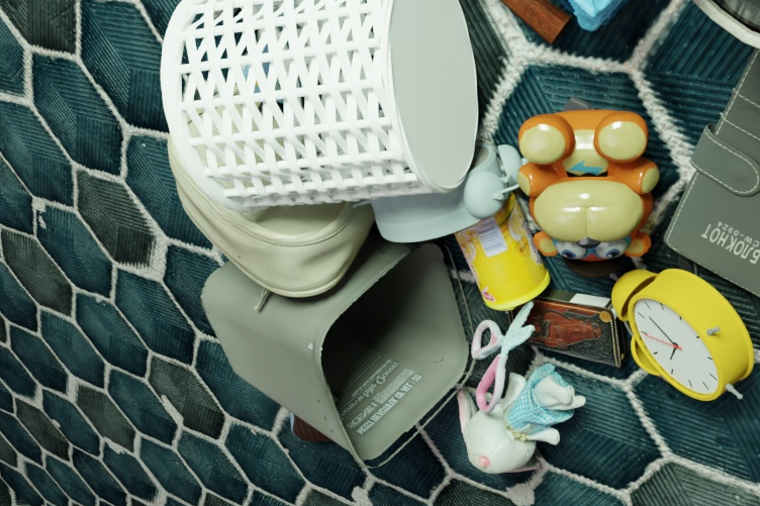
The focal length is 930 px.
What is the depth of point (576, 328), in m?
0.908
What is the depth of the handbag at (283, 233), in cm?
91.5
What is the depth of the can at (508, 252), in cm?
87.0
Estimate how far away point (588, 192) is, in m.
0.708
